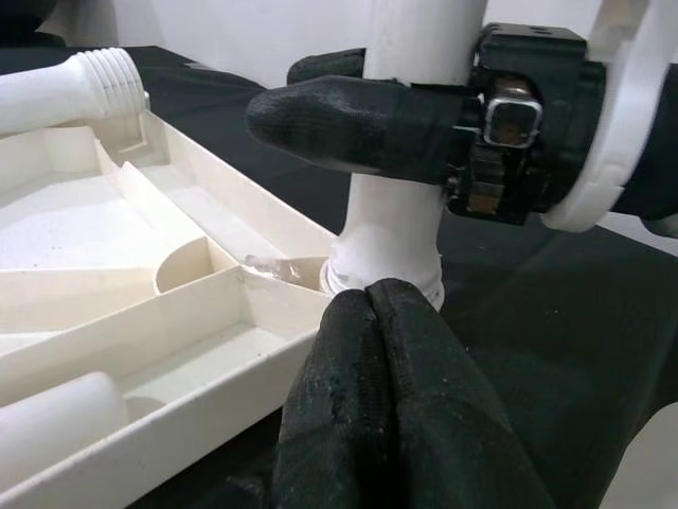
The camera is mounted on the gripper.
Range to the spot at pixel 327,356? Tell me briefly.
69 millimetres, roughly.
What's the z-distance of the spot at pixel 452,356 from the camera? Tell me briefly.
About 67 millimetres from the camera.
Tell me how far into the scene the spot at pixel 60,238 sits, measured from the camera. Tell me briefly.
Estimated at 272 millimetres.
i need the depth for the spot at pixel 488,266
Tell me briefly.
Looks like 304 millimetres.
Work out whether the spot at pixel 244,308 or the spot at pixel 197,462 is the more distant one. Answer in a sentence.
The spot at pixel 244,308 is the farther one.
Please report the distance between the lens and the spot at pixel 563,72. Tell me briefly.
Maybe 113 millimetres.
